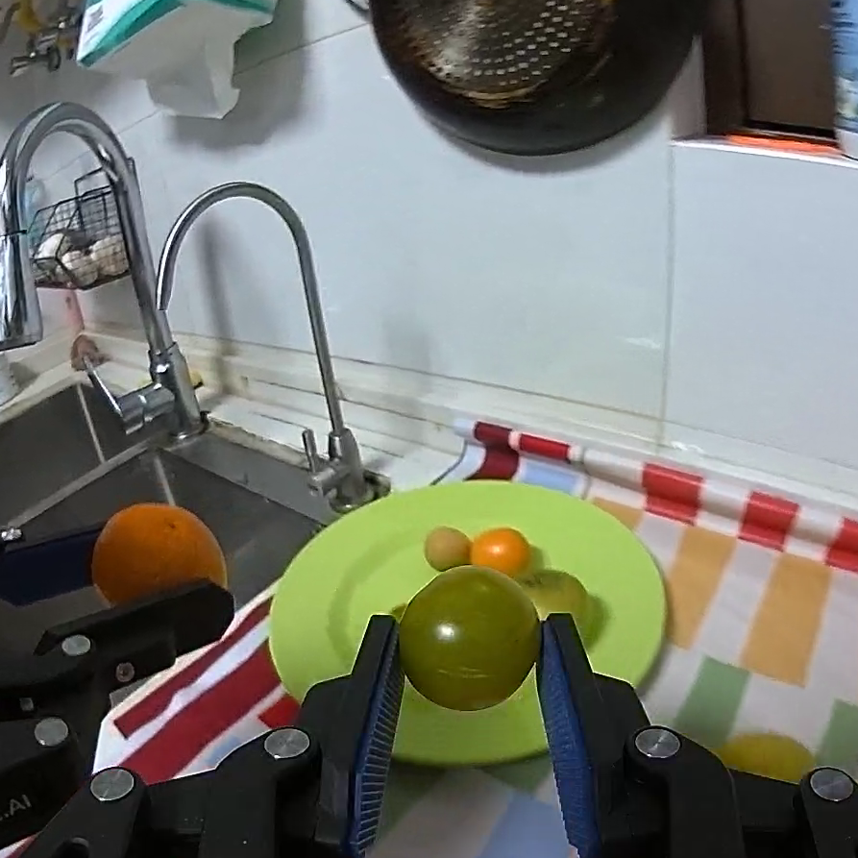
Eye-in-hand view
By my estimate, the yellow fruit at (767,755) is 234 mm from the camera.
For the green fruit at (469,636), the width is 28 mm.
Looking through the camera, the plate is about 354 mm away.
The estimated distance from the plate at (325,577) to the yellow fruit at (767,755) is 270 mm.
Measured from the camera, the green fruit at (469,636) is 108 mm away.
